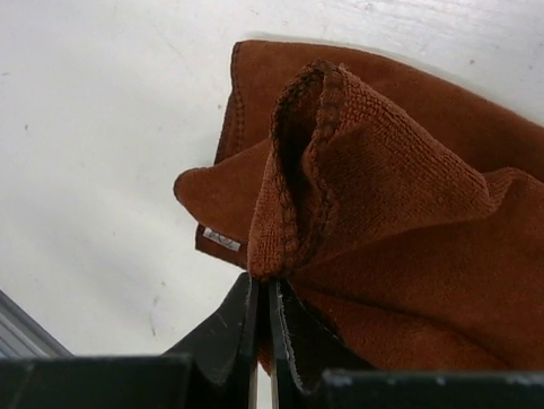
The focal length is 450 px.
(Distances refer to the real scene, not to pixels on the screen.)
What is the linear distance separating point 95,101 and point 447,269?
27.3cm

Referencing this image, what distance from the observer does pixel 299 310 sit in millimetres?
105

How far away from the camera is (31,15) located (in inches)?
13.73

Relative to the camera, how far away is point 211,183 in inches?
10.36

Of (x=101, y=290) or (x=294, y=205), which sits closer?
(x=294, y=205)

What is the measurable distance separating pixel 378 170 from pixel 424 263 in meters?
0.08

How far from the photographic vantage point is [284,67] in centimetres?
23.4

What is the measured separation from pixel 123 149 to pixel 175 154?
53mm

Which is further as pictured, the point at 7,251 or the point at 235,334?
the point at 7,251

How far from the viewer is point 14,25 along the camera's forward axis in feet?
1.20

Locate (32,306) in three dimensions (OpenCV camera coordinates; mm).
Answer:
(-271, 115, 490)

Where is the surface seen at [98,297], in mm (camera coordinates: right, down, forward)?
(-162, 87, 408)

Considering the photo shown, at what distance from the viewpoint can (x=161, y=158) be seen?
1.026ft

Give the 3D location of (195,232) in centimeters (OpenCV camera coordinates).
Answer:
(-5.4, 2.0, 31.4)

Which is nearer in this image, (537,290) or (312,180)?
(312,180)

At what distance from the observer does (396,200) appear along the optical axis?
6.28 inches

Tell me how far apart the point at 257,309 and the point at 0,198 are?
449 mm

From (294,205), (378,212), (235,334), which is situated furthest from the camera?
(378,212)

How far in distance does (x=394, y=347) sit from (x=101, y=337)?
31.8 cm

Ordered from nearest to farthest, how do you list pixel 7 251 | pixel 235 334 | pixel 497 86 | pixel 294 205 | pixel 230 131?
pixel 235 334 → pixel 294 205 → pixel 497 86 → pixel 230 131 → pixel 7 251

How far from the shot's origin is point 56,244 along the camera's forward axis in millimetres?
423

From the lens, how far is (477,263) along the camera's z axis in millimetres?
200

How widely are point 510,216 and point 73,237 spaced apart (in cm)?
35.5
